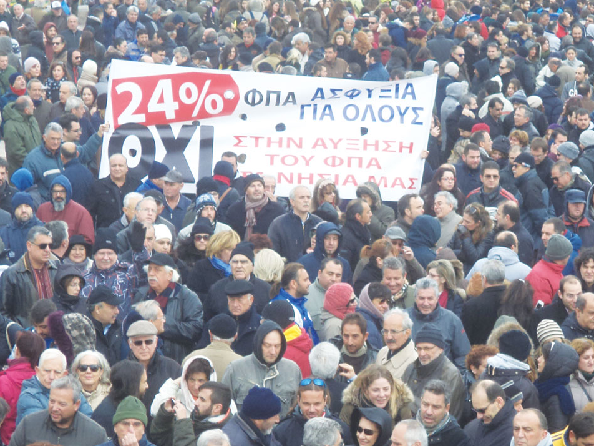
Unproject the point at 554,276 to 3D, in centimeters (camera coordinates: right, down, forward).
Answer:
(186, 39, 843)

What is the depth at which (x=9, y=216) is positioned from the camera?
9.70 m

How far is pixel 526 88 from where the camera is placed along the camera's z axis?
15750mm

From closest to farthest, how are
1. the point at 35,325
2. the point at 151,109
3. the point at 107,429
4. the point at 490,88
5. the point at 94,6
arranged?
1. the point at 107,429
2. the point at 35,325
3. the point at 151,109
4. the point at 490,88
5. the point at 94,6

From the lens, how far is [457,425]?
20.3 feet

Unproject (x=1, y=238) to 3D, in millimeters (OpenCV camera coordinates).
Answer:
(-2302, 121, 9326)

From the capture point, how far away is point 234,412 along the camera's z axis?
6.15 m

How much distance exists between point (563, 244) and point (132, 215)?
11.4ft

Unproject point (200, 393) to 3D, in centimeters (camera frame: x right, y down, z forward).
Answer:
(-49, 86, 599)

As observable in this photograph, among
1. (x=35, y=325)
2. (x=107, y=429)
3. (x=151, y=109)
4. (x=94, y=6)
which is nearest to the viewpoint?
(x=107, y=429)

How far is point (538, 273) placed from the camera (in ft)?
27.6

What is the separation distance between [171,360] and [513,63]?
934 cm

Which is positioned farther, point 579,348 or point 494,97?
point 494,97

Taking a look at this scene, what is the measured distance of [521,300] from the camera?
308 inches

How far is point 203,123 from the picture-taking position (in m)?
11.4

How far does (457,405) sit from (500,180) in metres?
4.22

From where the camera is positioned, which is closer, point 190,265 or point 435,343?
point 435,343

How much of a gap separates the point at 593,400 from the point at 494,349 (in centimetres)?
63

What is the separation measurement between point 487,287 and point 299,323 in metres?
1.45

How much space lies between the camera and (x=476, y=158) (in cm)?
1089

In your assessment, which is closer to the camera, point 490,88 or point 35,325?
point 35,325

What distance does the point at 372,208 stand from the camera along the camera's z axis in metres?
9.97

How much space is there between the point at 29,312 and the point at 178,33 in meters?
10.8
